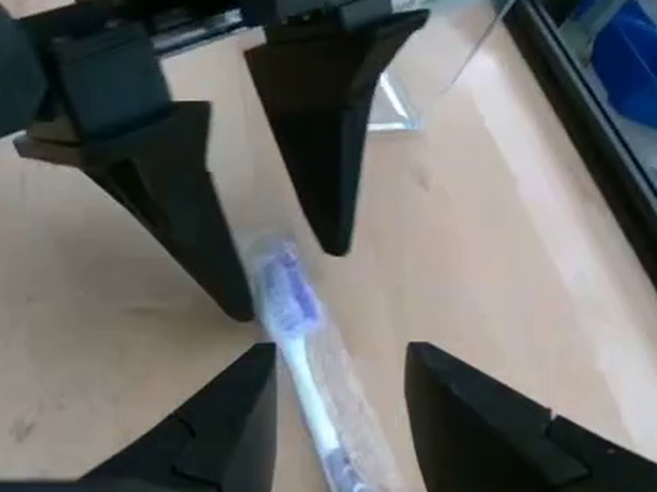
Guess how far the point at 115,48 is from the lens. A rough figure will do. It's 12cm away.
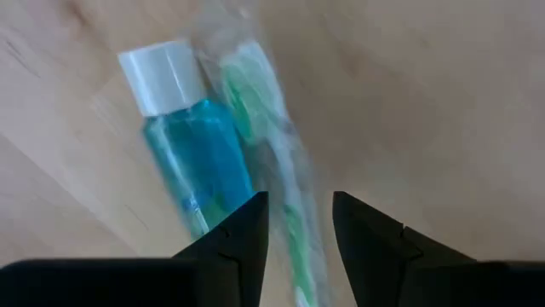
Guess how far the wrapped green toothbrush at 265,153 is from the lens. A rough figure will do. It's 12cm away.
